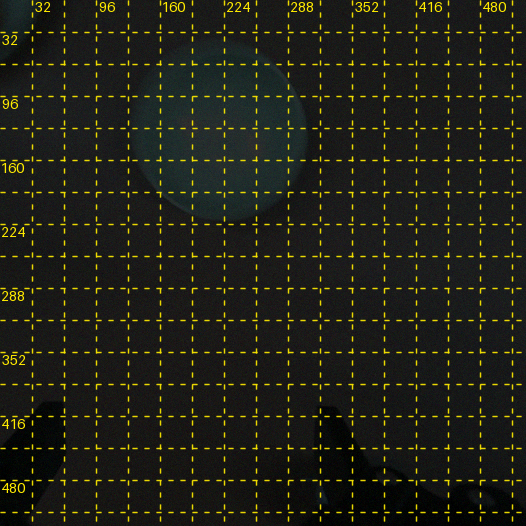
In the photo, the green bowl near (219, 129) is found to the right of the gripper.
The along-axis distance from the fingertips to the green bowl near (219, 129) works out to 23.0 centimeters.
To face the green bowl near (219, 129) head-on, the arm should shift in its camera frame up.
